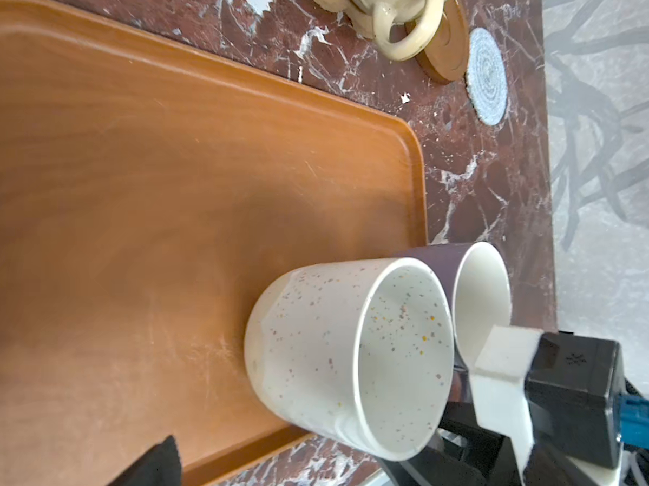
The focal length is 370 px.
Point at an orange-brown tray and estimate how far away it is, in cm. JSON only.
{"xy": [142, 174], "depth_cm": 18.8}
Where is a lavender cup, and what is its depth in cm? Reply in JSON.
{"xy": [484, 301], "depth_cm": 29.6}
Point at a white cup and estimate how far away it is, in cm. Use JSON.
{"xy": [351, 328], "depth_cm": 15.3}
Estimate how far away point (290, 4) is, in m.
0.261
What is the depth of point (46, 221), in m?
0.161
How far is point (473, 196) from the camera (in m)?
0.439
